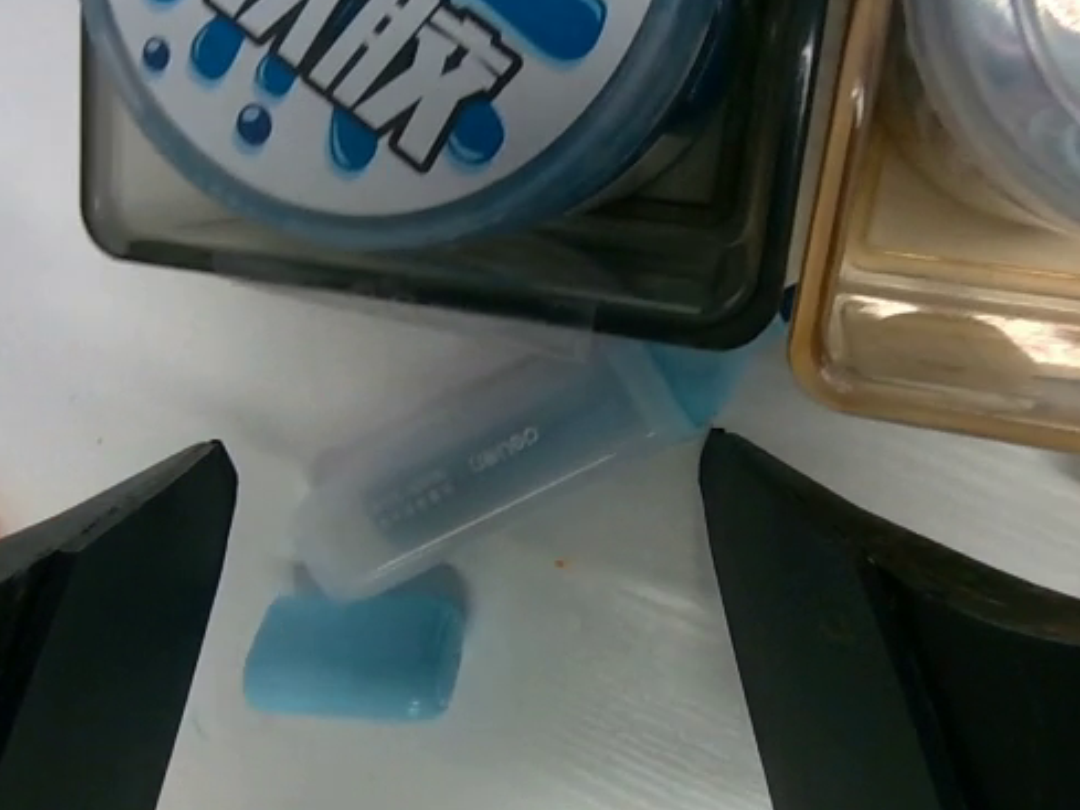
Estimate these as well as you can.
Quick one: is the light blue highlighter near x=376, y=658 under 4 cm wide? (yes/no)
yes
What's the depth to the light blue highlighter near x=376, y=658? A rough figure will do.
7 in, roughly.
